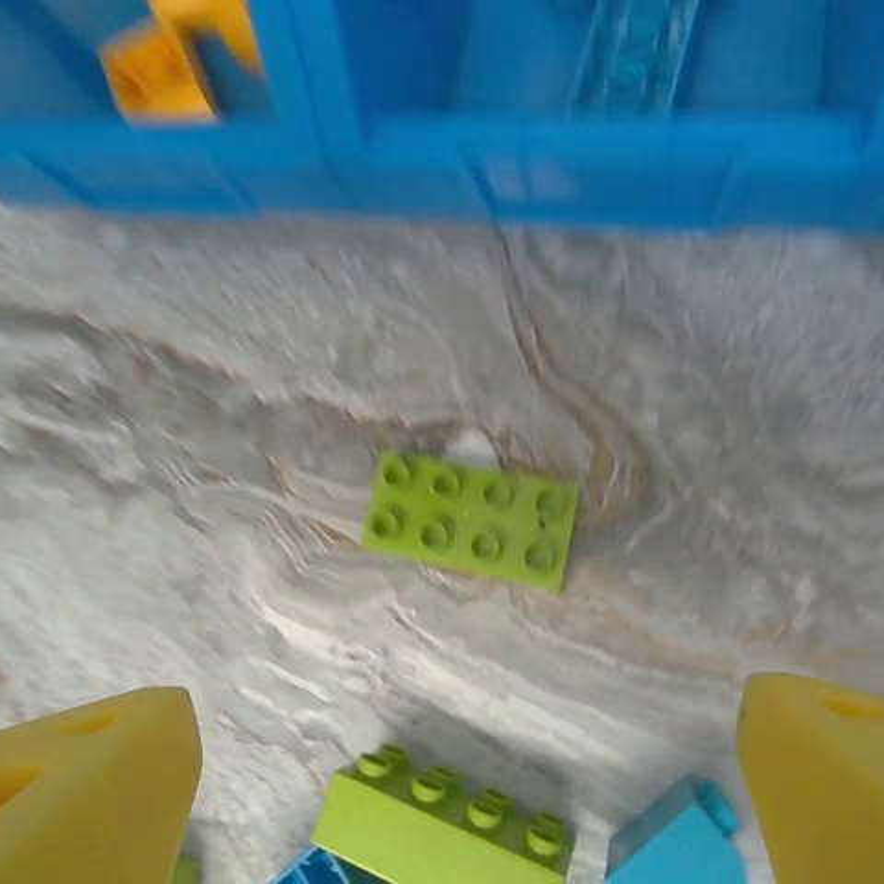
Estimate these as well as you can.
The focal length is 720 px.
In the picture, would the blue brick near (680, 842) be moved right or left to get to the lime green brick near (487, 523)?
left
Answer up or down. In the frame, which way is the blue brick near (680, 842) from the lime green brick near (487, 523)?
down
